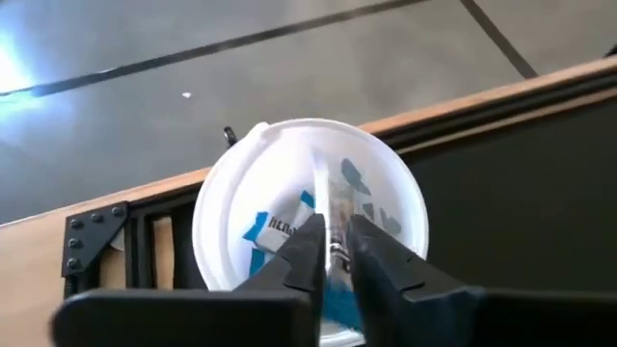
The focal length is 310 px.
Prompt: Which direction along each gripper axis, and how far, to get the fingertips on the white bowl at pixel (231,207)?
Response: 7.1 cm left, 5.0 cm down, 12.1 cm forward

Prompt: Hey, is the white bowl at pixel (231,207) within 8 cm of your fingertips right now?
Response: No

